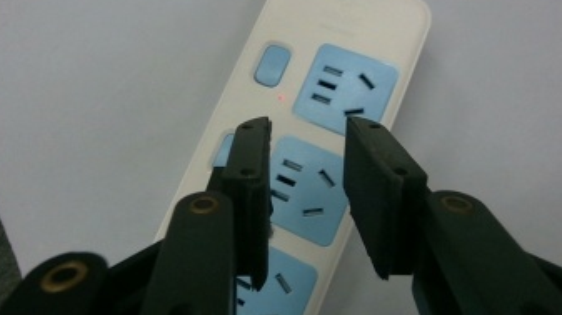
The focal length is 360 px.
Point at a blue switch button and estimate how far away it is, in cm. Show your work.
Location: (277, 55)
Opposite edges: (264, 83), (280, 47)
Size in pixels = √((280 − 264)² + (83 − 47)²) = 39 px
Real size ≈ 1.8 cm
Depth = focal length × real size ÷ size in pixels = 360 × 1.8 ÷ 39 = 16.6 cm
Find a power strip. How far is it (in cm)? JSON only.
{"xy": [326, 64], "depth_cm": 15.1}
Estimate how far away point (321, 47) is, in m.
0.153
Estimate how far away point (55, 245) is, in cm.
18.5
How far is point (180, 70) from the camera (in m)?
0.195
